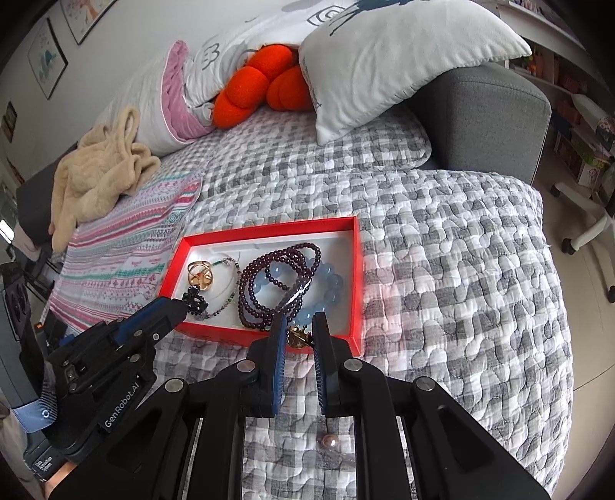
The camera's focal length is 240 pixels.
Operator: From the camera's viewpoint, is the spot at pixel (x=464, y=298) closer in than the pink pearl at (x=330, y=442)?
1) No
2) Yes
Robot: 1
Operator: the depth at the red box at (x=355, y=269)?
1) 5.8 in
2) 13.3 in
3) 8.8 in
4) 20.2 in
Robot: 1
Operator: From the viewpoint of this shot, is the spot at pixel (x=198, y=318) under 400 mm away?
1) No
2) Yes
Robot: 2
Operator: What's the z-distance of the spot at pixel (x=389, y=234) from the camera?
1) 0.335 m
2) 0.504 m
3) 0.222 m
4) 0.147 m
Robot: 3
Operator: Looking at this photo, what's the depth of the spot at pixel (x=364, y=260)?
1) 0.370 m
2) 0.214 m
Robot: 2
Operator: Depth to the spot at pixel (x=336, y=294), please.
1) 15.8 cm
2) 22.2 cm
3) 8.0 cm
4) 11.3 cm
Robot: 1
